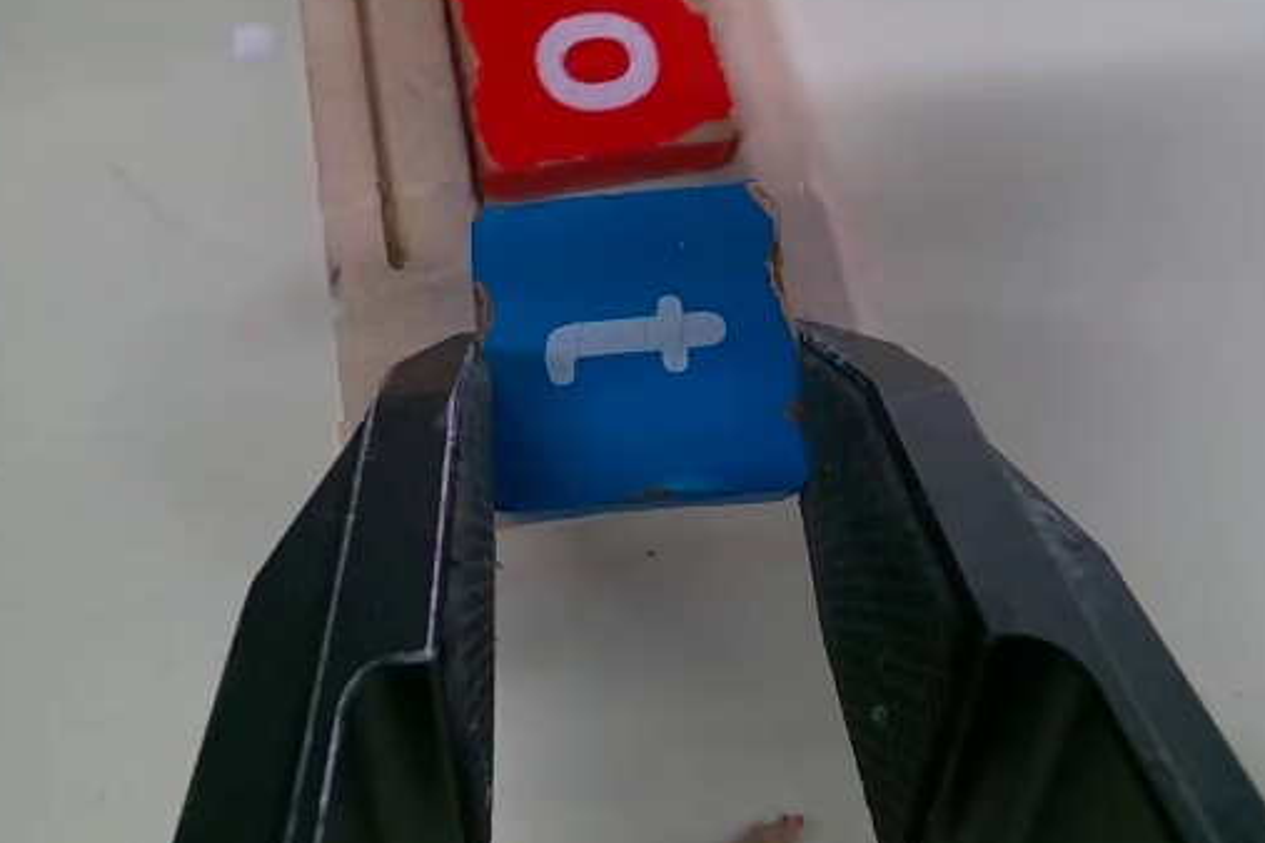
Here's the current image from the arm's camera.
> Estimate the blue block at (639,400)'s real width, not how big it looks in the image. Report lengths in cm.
3.0 centimeters
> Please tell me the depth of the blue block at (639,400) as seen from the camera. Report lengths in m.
0.094 meters
